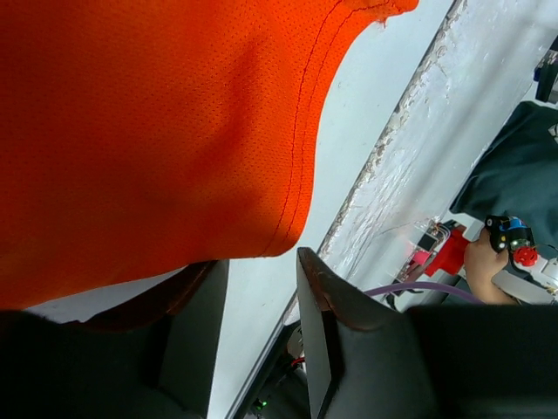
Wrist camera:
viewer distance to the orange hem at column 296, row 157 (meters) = 0.123
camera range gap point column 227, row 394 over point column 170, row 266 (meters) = 0.184
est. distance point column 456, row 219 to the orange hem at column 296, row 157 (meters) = 1.086
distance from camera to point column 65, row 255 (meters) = 0.087
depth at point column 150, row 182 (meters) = 0.092
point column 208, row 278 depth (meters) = 0.110
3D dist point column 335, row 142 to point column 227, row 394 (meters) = 0.239
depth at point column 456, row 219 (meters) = 1.055
